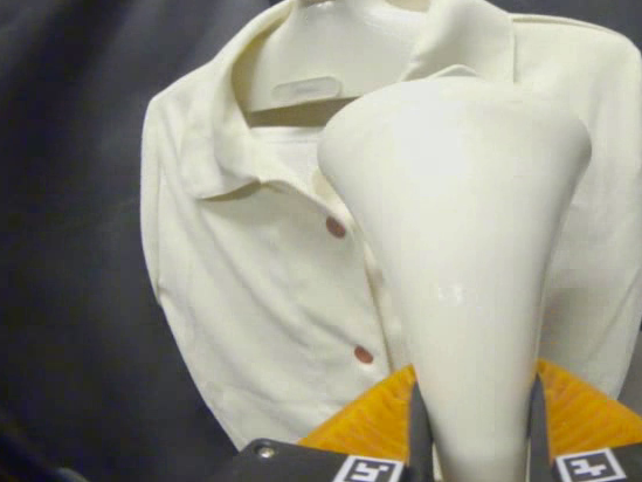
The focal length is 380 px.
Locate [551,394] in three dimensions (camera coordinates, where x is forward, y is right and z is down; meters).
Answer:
(0.092, 0.064, 0.058)

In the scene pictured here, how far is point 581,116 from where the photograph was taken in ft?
0.50

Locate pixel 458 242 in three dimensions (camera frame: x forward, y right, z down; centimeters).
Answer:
(10.0, 3.8, 0.1)

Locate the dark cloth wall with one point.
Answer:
(33,208)

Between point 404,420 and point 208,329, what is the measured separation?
0.779ft

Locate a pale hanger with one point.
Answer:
[323, 45]

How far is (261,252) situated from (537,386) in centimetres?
19.5

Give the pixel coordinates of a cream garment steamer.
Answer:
(457,232)

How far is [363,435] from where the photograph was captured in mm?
93

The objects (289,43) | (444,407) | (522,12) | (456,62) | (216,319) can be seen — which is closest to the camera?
(444,407)

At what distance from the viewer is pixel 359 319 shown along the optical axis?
22.8 centimetres

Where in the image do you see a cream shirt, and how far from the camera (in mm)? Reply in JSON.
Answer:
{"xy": [255, 255], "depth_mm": 258}

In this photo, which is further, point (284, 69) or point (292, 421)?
point (292, 421)

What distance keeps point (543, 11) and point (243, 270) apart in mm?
531

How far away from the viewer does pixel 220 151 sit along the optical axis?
0.23 m

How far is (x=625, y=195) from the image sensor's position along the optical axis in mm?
150

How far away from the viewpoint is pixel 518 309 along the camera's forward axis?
3.83 inches

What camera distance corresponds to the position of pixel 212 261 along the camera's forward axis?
27.8 centimetres

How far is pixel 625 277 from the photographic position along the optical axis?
0.16 metres

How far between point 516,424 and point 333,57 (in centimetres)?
23.1

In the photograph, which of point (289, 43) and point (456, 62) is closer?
point (456, 62)
